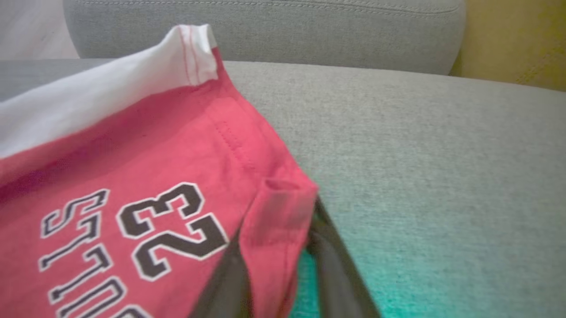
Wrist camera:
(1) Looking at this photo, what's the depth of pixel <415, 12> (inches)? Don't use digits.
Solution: Ten inches.
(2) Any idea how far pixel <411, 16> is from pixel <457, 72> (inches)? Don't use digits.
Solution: Six inches.
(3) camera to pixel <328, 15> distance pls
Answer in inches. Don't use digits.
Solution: Ten inches.
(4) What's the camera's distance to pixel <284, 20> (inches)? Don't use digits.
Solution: Ten inches.
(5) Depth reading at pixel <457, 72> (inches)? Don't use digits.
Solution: Thirteen inches.
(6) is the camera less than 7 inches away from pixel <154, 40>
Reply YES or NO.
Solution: NO.
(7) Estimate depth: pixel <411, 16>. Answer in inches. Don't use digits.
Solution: Ten inches.
